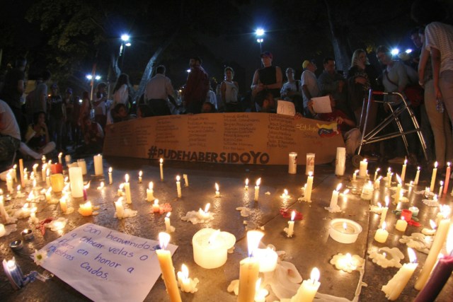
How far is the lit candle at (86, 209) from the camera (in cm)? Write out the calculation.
Edge pixels: (87, 201), (87, 216)
Real size ≈ 17.3 cm
Size in the image = 216 − 201 = 15 px
Focal length ≈ 260 px
Depth = focal length × real size / size in the image = 260 × 17.3 / 15 = 299.9 cm
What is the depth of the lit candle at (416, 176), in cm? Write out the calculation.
Edge pixels: (419, 166), (415, 185)
Real size ≈ 28.3 cm
Size in the image = √((419 − 415)² + (185 − 166)²) = 19 px
Depth = focal length × real size / size in the image = 260 × 28.3 / 19 = 387.3 cm
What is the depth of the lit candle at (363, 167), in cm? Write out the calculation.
Edge pixels: (364, 158), (363, 178)
Real size ≈ 32.5 cm
Size in the image = √((364 − 363)² + (178 − 158)²) = 20 px
Depth = focal length × real size / size in the image = 260 × 32.5 / 20 = 422.5 cm
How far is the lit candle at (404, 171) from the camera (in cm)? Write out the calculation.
Edge pixels: (406, 158), (402, 181)
Real size ≈ 34.8 cm
Size in the image = √((406 − 402)² + (181 − 158)²) = 23 px
Depth = focal length × real size / size in the image = 260 × 34.8 / 23 = 393.4 cm
